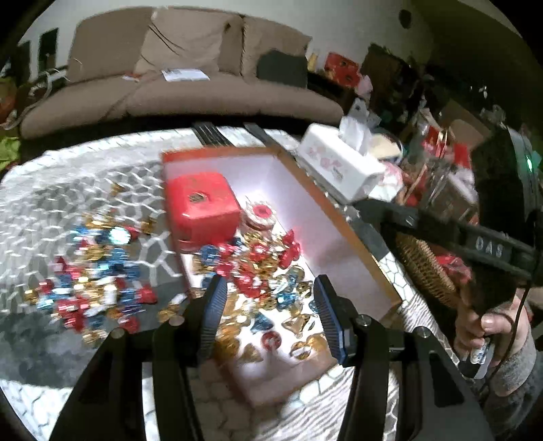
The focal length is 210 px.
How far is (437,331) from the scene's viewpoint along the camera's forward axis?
25.6 cm

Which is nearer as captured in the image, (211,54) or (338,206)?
(338,206)

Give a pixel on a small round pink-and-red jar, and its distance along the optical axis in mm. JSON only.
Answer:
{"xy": [259, 215], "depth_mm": 255}

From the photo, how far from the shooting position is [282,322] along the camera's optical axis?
214mm

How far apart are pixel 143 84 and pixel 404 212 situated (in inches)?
39.86

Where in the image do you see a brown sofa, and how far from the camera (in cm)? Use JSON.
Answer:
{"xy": [189, 91], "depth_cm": 68.7}

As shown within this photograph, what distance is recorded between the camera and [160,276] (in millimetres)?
208

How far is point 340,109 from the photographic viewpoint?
1.164 m

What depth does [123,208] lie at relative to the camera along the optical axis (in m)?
0.246

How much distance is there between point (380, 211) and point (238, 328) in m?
0.166

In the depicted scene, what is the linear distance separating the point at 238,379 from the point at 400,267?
13.04 inches

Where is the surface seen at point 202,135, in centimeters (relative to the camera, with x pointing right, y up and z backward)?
(-14.6, 19.7, -39.9)

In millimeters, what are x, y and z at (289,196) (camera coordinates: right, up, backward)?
(25, 42, -280)

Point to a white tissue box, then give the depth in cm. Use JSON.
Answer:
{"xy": [339, 166], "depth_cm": 37.0}

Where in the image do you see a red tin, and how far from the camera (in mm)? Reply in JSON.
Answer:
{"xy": [200, 207], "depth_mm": 205}

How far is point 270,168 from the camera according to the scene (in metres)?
0.302

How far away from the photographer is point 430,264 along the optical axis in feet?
0.873

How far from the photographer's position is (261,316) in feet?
0.673

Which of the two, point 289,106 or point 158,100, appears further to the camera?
point 289,106

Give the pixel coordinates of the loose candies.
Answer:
(91, 288)

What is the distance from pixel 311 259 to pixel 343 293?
0.063 meters
